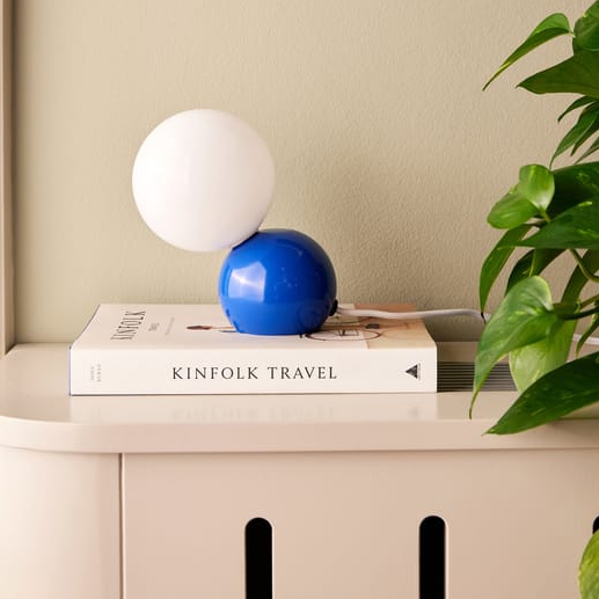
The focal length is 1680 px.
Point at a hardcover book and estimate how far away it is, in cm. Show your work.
Pixel: (246, 357)
Opposite edges: (68, 352), (433, 355)
Span in the image = √((433 - 68)² + (355 - 352)²) = 365 px
Real span ≈ 28.8 cm
Distance from the camera = focal length · real span / span in the image = 1680 · 28.8 / 365 = 132.6 cm
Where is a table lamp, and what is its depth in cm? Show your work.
Pixel: (229, 211)
Opposite edges: (162, 124), (309, 331)
Span in the image = √((309 - 162)² + (331 - 124)²) = 254 px
Real span ≈ 20.7 cm
Distance from the camera = focal length · real span / span in the image = 1680 · 20.7 / 254 = 136.9 cm
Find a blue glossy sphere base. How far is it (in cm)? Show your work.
Pixel: (277, 284)
Opposite edges: (218, 285), (336, 284)
Span in the image = √((336 - 218)² + (285 - 284)²) = 118 px
Real span ≈ 9.5 cm
Distance from the camera = focal length · real span / span in the image = 1680 · 9.5 / 118 = 135.3 cm
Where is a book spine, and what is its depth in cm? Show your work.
Pixel: (249, 371)
Opposite edges: (70, 374), (435, 371)
Span in the image = √((435 - 70)² + (374 - 371)²) = 365 px
Real span ≈ 28.7 cm
Distance from the camera = focal length · real span / span in the image = 1680 · 28.7 / 365 = 132.1 cm
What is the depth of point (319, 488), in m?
1.264
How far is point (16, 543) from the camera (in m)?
1.267
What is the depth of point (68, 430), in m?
1.248
